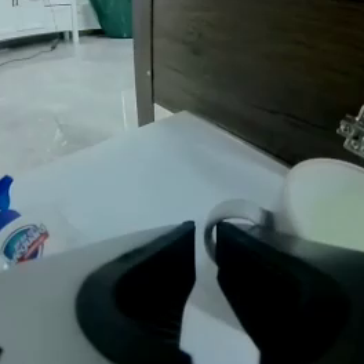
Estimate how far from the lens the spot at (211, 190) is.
21.0 cm
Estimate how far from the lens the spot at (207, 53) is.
24.0 cm
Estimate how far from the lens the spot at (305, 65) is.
16.2 cm
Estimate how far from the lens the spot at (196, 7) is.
21.1 cm
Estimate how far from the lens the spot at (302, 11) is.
13.2 cm
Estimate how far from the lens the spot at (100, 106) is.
78.3 cm
